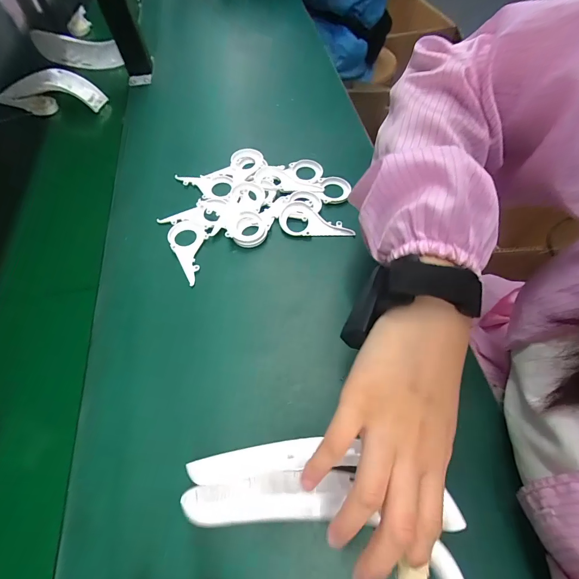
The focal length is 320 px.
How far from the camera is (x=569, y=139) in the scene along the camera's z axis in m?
0.206

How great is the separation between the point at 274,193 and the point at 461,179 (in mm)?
279

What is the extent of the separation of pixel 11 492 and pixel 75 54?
0.798 m

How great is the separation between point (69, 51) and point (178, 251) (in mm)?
623

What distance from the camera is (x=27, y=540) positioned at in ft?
1.020

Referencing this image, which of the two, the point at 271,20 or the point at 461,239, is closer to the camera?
the point at 461,239

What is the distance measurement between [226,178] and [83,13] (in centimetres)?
73.4

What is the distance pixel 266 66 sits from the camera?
35.70 inches

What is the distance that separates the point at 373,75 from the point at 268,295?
3.933ft

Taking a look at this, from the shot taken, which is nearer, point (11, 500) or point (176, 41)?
point (11, 500)

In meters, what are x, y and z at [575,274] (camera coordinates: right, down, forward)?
(0.195, -0.010, 0.218)

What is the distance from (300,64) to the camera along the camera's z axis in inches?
34.77

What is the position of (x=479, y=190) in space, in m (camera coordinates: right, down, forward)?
(0.120, -0.062, 0.201)

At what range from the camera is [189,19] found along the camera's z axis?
32.77 inches

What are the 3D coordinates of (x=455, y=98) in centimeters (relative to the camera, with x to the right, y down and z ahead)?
(12.7, -14.7, 24.5)

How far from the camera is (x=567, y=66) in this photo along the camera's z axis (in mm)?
193

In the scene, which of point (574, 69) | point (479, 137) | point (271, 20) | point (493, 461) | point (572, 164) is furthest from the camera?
point (271, 20)

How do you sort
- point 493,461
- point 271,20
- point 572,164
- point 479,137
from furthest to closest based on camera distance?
point 271,20 → point 493,461 → point 479,137 → point 572,164

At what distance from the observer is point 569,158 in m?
0.211

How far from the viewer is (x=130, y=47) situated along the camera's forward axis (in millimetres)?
587

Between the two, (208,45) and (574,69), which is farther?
(208,45)

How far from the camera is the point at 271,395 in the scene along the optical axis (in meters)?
0.309

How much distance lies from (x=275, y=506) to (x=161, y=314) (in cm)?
22.3
